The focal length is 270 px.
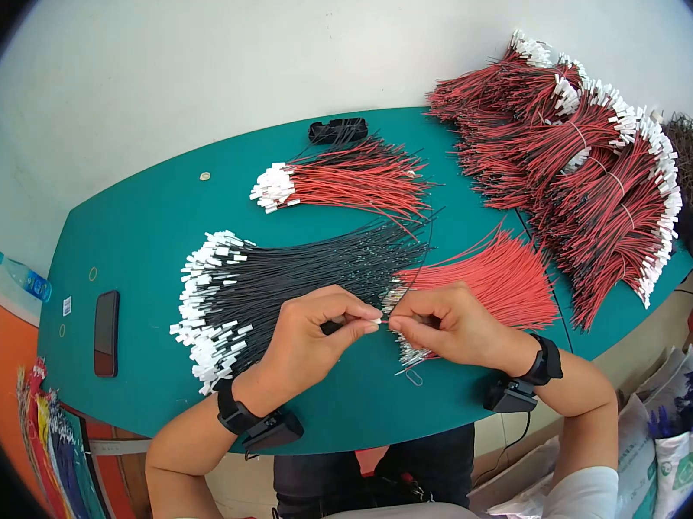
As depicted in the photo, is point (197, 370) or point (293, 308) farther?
point (197, 370)

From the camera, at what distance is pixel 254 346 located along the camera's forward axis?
0.938 ft

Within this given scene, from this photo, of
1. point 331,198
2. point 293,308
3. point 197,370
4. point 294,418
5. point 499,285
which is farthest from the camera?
point 331,198

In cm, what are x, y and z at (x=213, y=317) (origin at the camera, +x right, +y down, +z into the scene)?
(-16.7, 7.3, 29.9)

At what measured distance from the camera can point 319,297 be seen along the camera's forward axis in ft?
0.75

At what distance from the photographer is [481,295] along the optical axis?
295 mm

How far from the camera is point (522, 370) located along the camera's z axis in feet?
0.66

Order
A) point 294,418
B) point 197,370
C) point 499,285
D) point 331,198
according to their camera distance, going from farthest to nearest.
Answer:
1. point 331,198
2. point 499,285
3. point 197,370
4. point 294,418

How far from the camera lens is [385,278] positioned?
0.33 meters

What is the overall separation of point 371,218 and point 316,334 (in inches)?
8.48

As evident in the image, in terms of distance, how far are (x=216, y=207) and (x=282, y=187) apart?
141 mm

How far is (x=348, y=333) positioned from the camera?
0.24m

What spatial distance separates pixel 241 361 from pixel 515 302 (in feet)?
1.13

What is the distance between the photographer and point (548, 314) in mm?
283

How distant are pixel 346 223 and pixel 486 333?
248 millimetres

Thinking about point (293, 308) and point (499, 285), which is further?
point (499, 285)

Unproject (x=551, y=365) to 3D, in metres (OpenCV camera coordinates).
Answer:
(0.200, 0.107, 0.188)

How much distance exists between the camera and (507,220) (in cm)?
36.2

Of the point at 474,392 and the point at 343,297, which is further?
the point at 474,392

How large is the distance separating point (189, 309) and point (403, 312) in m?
0.27

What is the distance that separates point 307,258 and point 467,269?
209 millimetres

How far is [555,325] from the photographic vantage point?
0.28m

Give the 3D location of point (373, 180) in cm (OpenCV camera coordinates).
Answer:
(4.0, -12.0, 39.2)
